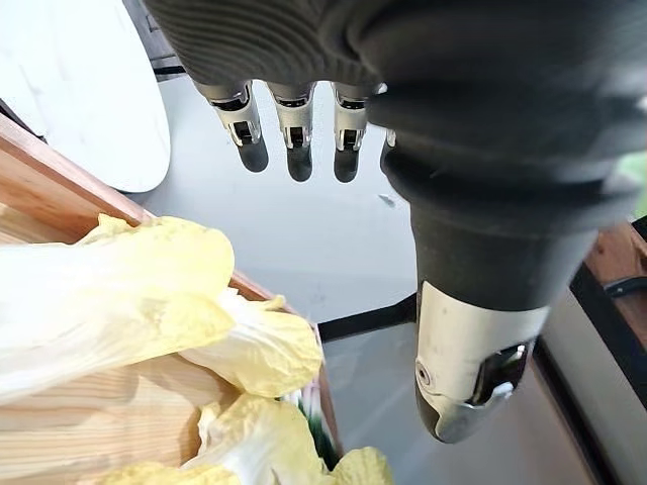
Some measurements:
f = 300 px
the surface at [463, 75] camera depth - 0.050 meters
foreground pick, the surface at [65, 169] vs the surface at [245, 315] - The surface at [65, 169]
the surface at [309, 352] z distance from camera - 0.422 meters
the surface at [246, 461] camera distance - 0.282 meters
closest between the surface at [152, 434] and the surface at [283, 305] - The surface at [152, 434]
est. distance the surface at [65, 169] to the surface at [246, 461] - 0.281 meters
